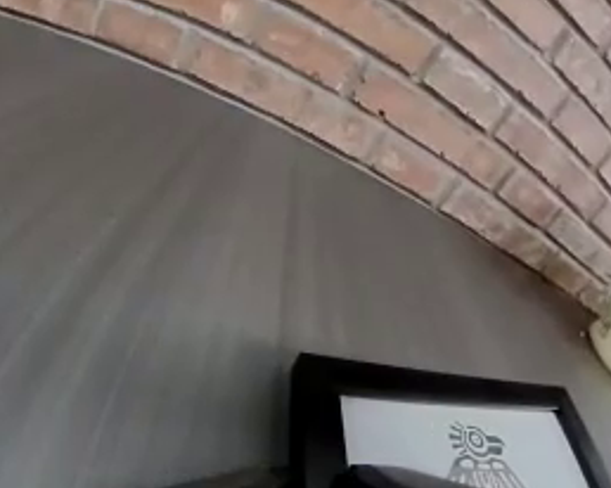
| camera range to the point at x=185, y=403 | 0.109m. |
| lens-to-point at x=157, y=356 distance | 0.118m. |
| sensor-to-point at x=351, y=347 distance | 0.171m. |
